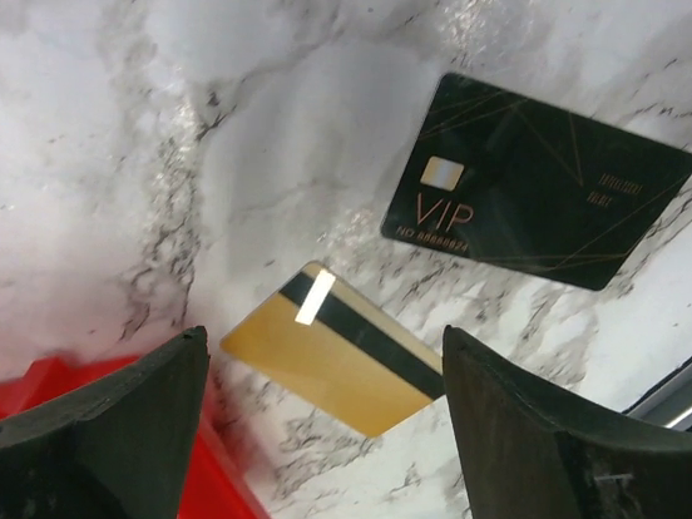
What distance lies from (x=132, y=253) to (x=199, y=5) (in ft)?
0.260

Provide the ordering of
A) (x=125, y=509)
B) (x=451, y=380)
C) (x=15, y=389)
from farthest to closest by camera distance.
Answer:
(x=15, y=389) → (x=451, y=380) → (x=125, y=509)

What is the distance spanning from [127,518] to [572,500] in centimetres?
8.0

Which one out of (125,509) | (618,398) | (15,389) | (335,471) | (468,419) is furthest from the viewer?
(335,471)

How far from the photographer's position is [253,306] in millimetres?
174

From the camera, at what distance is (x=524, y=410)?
0.084 meters

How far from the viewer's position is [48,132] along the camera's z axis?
0.448ft

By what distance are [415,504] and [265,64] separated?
226mm

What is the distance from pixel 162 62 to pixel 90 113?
0.084ft

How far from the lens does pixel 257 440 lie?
21.8cm

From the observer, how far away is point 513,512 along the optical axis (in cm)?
8.9

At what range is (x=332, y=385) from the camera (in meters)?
0.199

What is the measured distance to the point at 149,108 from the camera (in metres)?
0.134

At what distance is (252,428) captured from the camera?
0.212 m

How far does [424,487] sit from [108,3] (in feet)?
0.780

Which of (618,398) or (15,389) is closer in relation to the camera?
(15,389)

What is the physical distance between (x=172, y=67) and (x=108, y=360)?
0.379 ft

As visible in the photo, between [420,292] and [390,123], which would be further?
[420,292]

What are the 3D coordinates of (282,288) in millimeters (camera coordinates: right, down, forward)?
(-22, 10, 170)

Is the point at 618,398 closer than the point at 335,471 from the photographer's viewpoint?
Yes

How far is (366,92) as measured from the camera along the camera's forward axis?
0.134m

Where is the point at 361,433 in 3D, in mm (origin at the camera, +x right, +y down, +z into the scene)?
(7, 78, 217)

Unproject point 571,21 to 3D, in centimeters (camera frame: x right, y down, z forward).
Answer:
(5.7, -6.0, 12.6)
